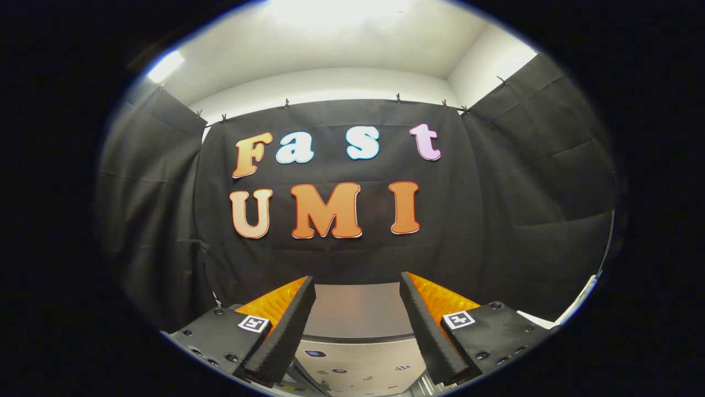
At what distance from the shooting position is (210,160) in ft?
3.003

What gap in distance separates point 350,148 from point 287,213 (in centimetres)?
53.4

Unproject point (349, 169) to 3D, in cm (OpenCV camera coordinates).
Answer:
(-4.4, -19.8, 94.2)

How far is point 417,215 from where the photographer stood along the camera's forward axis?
91.3 cm

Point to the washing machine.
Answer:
[355,353]

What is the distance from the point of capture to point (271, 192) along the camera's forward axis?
0.920 meters

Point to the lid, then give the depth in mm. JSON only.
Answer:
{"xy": [352, 311], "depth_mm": 402}

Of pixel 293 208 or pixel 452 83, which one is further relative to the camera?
pixel 452 83

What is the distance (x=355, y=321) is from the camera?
0.354 metres

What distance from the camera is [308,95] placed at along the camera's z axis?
122.0 centimetres

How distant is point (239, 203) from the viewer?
0.907 m

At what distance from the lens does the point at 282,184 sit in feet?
3.054

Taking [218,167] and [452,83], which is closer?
[218,167]

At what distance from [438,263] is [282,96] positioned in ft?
6.294

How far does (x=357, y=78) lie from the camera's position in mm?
1269

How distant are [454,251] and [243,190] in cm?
133.0

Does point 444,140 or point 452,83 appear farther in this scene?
point 452,83

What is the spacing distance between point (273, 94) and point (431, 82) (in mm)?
1594

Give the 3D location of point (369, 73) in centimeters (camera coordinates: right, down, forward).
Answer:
(12.0, -143.0, 128.5)
